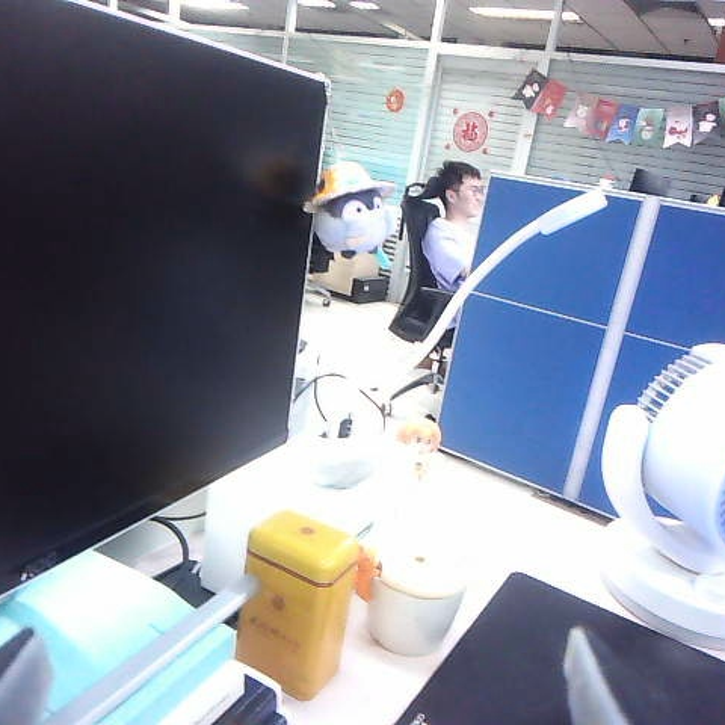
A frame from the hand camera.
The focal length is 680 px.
> Q: how far are the fingertips from the monitor in millimetres? Digits only.
327
